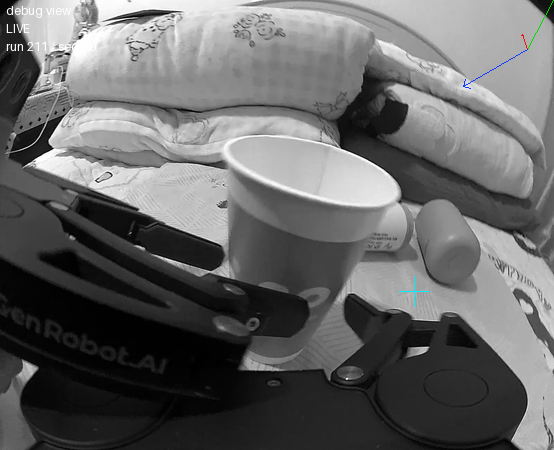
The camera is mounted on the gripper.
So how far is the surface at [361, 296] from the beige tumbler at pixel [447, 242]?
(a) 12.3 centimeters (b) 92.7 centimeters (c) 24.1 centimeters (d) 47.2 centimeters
a

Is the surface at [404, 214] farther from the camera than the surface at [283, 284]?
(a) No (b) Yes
b

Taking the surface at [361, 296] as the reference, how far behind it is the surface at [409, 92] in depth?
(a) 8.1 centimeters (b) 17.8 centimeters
b

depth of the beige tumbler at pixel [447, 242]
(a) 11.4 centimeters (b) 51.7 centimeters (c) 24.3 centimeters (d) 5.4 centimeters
c

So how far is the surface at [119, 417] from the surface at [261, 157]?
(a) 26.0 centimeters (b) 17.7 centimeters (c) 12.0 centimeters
c

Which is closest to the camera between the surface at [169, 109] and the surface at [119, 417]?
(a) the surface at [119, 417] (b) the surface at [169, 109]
a

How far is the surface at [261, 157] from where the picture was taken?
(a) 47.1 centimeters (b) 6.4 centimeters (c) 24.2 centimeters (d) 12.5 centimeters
d

